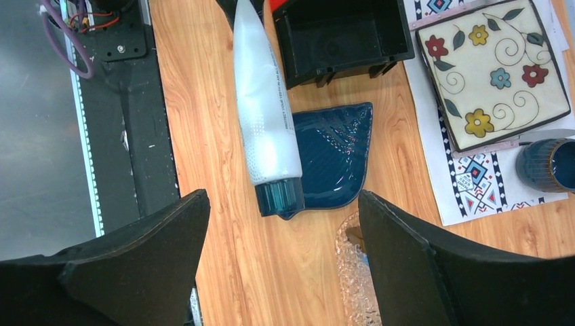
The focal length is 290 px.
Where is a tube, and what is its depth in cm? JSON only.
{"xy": [264, 111], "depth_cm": 16.3}
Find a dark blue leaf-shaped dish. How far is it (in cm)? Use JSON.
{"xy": [332, 129], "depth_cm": 44.3}
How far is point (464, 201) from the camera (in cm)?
47.6
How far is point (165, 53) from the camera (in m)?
0.455
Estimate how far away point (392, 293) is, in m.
0.100
